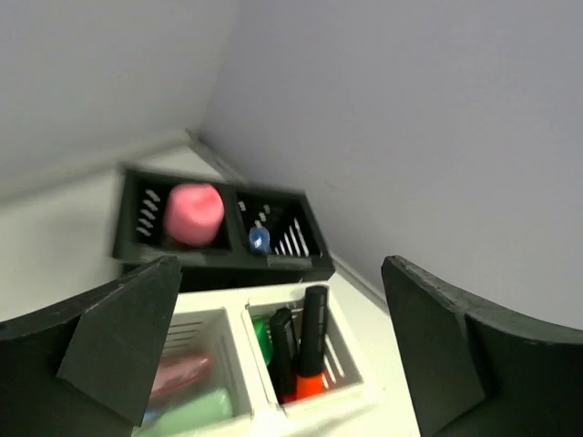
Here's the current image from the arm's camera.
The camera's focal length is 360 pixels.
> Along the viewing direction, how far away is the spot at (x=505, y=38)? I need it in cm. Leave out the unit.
36.9
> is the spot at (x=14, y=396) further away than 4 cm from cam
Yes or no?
Yes
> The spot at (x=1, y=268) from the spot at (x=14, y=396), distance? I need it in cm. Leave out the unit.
35.6
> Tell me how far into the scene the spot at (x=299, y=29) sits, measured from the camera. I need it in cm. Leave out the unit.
47.3
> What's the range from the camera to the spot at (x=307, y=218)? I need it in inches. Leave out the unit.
14.8
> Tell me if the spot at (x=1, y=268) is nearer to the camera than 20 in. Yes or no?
Yes
